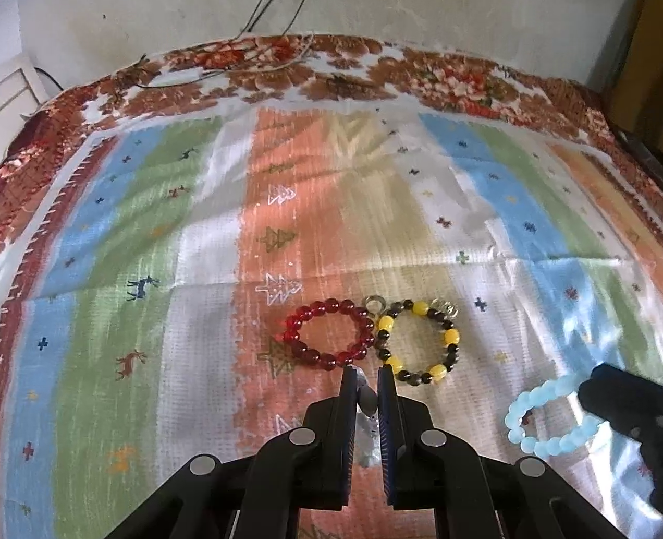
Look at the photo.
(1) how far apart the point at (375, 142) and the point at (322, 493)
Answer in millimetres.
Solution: 505 mm
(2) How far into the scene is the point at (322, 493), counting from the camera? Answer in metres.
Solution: 0.060 m
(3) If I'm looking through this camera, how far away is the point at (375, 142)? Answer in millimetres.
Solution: 489 mm
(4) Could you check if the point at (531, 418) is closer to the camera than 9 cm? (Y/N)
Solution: N
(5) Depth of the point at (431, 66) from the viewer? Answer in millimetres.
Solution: 741 mm
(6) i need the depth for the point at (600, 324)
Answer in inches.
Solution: 11.3 in
